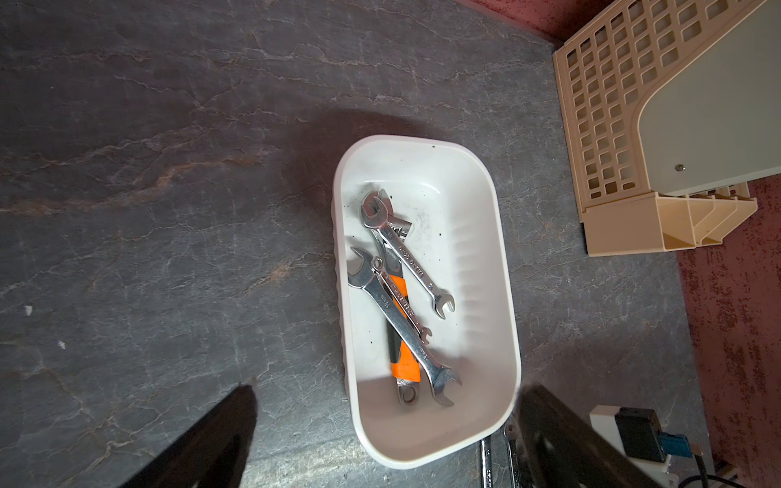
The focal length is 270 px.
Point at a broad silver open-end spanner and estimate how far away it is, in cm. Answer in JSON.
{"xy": [375, 221], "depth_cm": 26.7}
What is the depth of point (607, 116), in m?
0.383
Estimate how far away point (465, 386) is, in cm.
28.0
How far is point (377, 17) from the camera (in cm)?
32.7
